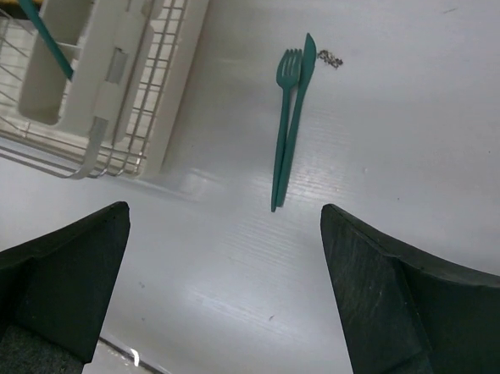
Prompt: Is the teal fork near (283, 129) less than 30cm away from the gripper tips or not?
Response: Yes.

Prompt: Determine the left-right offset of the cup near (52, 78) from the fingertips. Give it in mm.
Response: 141 left

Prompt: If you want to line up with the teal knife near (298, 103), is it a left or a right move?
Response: right

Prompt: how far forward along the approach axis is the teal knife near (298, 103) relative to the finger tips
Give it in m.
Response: 0.198

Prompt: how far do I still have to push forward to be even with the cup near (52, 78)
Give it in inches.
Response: 5.6

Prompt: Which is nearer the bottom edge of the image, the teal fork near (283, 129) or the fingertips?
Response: The fingertips.

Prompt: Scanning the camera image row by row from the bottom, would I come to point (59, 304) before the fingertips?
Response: Yes.

